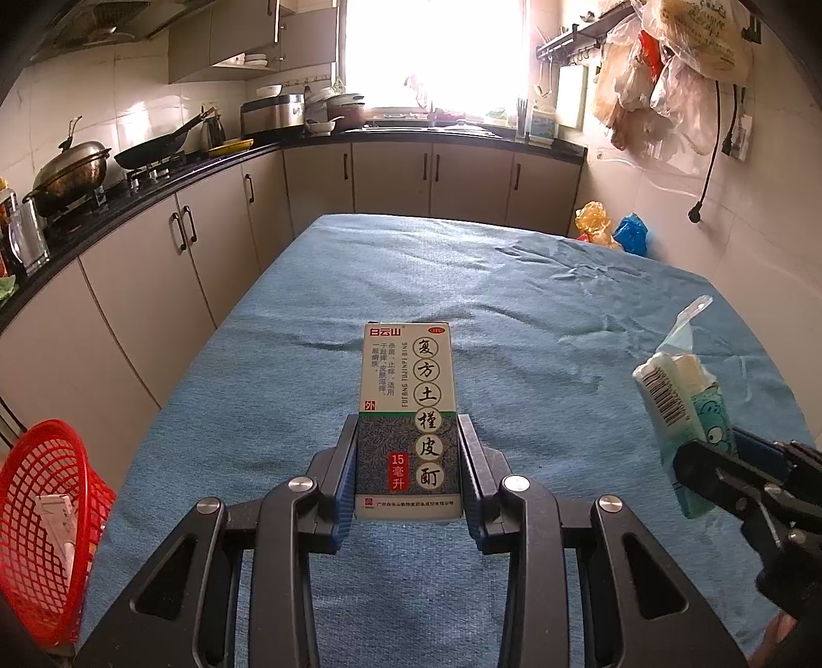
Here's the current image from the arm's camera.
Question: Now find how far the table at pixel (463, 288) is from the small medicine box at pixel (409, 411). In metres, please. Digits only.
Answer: 0.204

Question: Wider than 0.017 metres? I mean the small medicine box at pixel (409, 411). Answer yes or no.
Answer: Yes.

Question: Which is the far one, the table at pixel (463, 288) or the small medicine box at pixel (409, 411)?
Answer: table

